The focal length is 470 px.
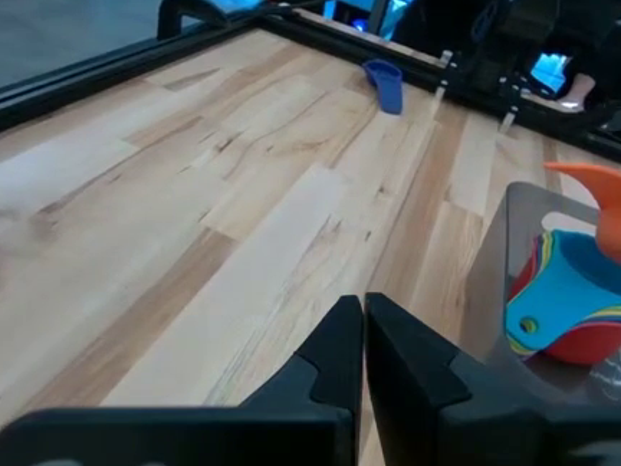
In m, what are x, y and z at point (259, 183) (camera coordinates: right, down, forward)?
(-0.045, -0.044, 0.416)

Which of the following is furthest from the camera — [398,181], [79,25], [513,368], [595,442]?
[79,25]

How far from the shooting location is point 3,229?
1.010 feet

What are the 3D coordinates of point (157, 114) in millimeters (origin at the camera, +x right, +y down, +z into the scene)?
(-153, -119, 468)

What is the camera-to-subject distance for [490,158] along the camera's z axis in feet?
1.86

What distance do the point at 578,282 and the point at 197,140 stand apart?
34.1cm

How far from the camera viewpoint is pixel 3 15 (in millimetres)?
2611

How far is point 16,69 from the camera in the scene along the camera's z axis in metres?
2.17

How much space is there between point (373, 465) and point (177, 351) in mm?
125

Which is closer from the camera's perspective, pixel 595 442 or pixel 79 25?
pixel 595 442

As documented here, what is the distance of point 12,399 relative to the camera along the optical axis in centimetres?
22.7

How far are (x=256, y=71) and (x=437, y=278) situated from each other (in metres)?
0.39

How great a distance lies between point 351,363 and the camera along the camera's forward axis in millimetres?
71

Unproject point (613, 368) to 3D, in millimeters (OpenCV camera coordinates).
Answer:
(219, 98, 331)

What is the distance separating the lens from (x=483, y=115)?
26.74 inches

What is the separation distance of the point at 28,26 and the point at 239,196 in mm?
2844

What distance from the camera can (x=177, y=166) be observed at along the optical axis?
0.41 m

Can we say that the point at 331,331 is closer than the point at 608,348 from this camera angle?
Yes

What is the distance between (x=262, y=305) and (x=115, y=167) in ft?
0.60

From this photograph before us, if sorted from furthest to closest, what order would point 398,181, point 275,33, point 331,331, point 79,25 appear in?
point 79,25 → point 275,33 → point 398,181 → point 331,331

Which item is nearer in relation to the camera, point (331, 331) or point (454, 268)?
point (331, 331)

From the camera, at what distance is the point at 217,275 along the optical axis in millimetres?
321

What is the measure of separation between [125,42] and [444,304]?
9.344ft
